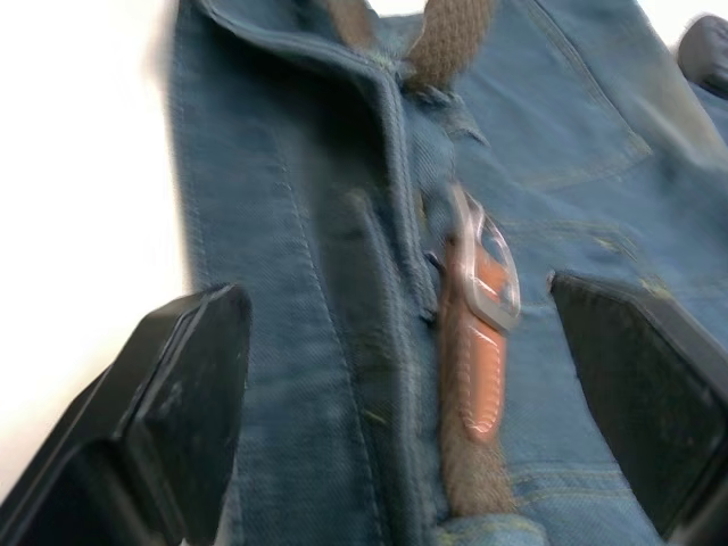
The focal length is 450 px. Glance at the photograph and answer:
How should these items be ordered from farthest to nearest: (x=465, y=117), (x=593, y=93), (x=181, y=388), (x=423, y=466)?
(x=593, y=93) → (x=465, y=117) → (x=423, y=466) → (x=181, y=388)

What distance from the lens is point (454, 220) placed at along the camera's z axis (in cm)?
15.0

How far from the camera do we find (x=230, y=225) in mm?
149

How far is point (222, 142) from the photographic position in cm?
16.7

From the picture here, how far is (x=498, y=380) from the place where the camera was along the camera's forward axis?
123 mm

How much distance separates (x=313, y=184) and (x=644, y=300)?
0.113 metres

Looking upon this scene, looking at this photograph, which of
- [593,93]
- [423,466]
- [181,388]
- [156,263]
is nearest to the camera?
[181,388]

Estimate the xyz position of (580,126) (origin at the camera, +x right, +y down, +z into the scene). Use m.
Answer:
(0.126, -0.084, 0.259)

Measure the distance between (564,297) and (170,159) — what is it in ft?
0.471

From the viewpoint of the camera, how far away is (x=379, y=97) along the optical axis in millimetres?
155

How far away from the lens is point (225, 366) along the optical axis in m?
0.081

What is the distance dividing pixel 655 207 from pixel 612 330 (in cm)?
19.7

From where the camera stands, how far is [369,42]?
6.95 inches

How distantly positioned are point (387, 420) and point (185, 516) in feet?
0.194

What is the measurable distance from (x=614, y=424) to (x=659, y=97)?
29.0 centimetres

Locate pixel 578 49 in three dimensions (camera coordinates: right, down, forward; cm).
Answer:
(14.3, -14.8, 29.6)

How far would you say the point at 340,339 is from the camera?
0.130 meters

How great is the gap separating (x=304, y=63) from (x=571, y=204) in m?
0.141

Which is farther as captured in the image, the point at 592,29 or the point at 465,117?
the point at 592,29

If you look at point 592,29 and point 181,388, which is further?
point 592,29

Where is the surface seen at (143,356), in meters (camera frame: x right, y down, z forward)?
(-0.032, 0.012, 0.064)

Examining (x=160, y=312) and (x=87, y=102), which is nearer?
(x=160, y=312)

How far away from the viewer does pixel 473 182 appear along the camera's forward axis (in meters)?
0.198
